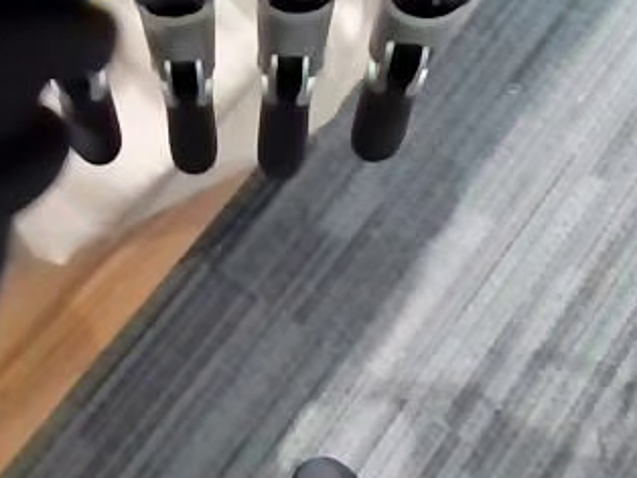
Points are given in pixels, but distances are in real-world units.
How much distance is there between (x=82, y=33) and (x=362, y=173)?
2.299 feet

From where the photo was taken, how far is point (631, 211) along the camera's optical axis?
2.383 feet

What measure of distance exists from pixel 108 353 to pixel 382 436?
12.16 inches

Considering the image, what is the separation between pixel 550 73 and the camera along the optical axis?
0.806 metres

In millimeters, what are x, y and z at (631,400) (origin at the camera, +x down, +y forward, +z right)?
(160, 640, 307)

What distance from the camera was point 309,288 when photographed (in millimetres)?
701

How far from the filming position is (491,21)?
2.765ft

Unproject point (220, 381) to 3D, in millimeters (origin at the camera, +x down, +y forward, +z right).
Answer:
(153, 661, -105)

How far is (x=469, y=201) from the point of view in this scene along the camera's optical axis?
73.9cm

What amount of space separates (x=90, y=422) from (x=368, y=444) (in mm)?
294

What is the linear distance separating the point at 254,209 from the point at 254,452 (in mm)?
279

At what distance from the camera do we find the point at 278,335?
679 mm

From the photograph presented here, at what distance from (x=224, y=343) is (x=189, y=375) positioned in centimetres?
5.1

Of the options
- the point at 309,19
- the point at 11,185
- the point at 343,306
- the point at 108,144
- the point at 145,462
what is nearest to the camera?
the point at 11,185

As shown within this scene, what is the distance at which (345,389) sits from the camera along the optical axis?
0.651 metres

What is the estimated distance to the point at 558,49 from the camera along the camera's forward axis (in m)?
0.821

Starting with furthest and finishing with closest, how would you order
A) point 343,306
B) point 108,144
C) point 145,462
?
1. point 343,306
2. point 145,462
3. point 108,144

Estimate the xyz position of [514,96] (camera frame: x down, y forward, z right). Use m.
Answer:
(-0.167, 0.795, 0.230)

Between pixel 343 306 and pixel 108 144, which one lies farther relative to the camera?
pixel 343 306

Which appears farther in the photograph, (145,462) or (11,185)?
(145,462)

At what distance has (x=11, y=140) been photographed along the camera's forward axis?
6.3cm

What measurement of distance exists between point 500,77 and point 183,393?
1.737 ft

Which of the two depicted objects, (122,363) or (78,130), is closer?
(78,130)
